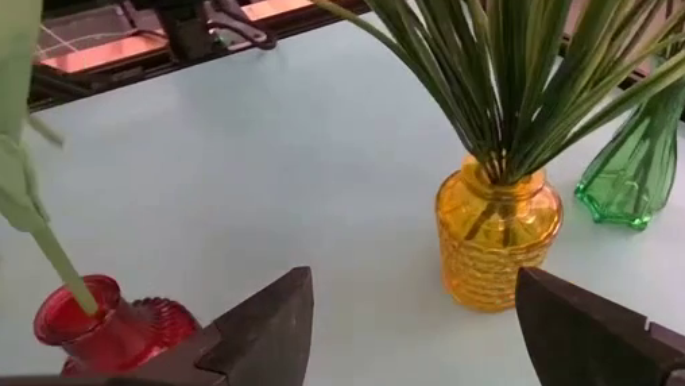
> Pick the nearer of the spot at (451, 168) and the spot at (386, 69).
The spot at (451, 168) sits closer.
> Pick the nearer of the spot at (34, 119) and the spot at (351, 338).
The spot at (351, 338) sits closer.
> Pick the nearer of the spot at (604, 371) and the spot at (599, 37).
The spot at (604, 371) sits closer.
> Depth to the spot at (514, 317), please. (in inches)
Close to 10.8 inches.
